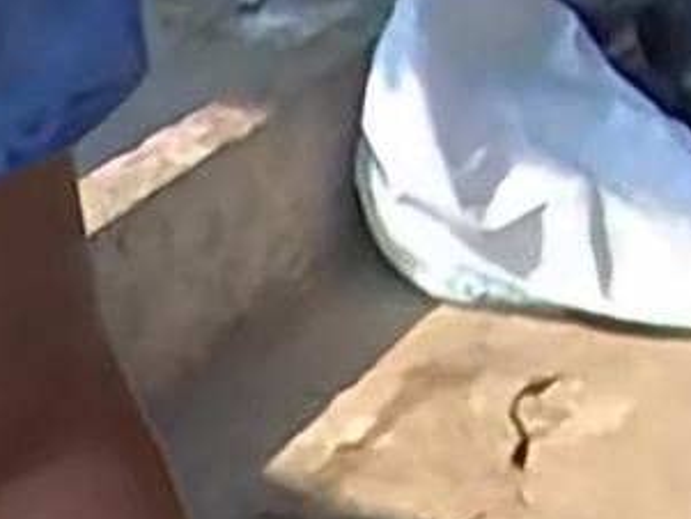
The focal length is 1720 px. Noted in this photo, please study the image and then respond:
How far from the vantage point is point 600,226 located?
1716 mm

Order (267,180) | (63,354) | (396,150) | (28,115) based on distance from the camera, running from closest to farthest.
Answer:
(28,115), (63,354), (396,150), (267,180)

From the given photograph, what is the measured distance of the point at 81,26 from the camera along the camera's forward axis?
1.049 ft

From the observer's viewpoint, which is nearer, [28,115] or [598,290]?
[28,115]

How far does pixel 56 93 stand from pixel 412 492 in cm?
130.9

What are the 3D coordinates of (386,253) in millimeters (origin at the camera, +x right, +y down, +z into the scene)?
(44, -6, 1837)

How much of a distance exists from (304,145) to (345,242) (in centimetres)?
12.8

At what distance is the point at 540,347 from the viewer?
71.23 inches

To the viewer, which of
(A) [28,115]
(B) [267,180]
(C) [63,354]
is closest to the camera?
(A) [28,115]

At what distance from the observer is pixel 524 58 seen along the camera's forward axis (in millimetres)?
1761

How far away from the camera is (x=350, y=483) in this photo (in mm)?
1608

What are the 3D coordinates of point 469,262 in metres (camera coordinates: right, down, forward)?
(0.125, 0.003, 1.731)

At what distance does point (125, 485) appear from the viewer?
0.402 meters

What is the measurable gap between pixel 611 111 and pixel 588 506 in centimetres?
44.9

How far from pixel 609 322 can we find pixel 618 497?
10.47 inches

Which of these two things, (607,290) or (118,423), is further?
(607,290)

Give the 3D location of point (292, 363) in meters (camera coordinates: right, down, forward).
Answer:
(-0.054, 0.106, 1.750)

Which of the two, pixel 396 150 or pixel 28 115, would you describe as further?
pixel 396 150

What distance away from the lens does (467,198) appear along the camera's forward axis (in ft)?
5.568

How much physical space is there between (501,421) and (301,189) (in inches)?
14.37

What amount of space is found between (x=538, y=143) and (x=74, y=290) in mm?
1390

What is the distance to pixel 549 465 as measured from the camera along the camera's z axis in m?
1.620

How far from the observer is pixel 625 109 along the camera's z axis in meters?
1.754
